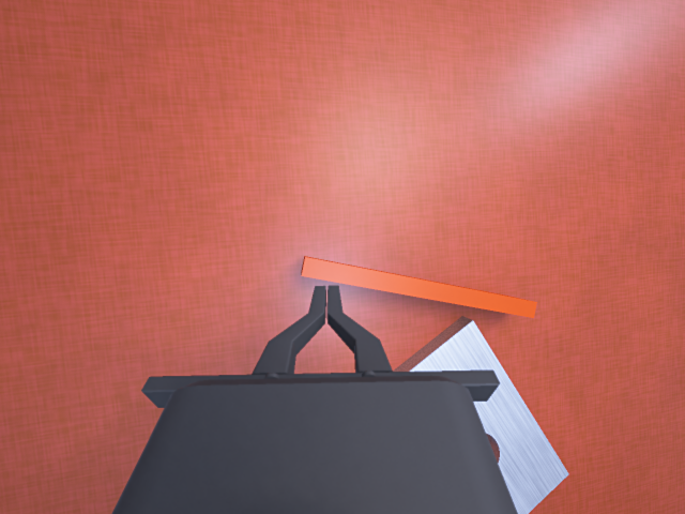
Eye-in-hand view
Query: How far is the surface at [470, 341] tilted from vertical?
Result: 90°.
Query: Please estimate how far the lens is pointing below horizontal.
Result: 80°.
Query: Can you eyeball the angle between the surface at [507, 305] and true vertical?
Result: 90°.
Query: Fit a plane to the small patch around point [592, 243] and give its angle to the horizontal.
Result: 0°.
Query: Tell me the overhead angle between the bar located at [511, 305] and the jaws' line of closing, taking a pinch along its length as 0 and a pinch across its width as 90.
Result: 12°.
